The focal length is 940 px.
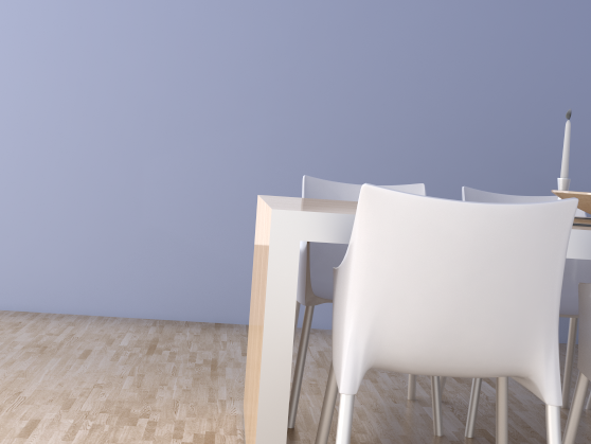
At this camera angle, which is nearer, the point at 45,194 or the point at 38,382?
the point at 38,382

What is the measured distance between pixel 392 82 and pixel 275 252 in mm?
2873

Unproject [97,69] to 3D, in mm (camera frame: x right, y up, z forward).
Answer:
(-996, 769, 4701)

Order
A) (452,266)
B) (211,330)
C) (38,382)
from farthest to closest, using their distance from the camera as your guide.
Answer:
1. (211,330)
2. (38,382)
3. (452,266)

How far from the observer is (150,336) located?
4328 mm

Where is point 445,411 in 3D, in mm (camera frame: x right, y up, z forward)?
(525, -663, 3324)

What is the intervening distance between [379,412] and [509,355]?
1.38 metres

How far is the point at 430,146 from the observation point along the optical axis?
4.84 m

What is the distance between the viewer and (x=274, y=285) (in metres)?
2.10

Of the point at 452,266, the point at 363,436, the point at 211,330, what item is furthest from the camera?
the point at 211,330

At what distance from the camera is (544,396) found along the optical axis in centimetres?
195

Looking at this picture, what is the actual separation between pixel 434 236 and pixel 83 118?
322 cm

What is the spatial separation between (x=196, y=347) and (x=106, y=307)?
82cm

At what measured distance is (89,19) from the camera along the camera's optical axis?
4.68 m

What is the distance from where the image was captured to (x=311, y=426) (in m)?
3.01

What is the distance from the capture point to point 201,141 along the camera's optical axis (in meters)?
4.76

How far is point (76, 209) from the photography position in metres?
4.74

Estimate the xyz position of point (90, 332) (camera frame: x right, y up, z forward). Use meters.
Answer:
(-0.94, -0.51, 4.33)

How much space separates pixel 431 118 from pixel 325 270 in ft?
5.85

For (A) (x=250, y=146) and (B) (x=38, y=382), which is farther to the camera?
(A) (x=250, y=146)

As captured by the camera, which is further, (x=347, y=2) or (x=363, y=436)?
(x=347, y=2)

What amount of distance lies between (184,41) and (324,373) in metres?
1.90

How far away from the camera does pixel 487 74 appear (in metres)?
4.84
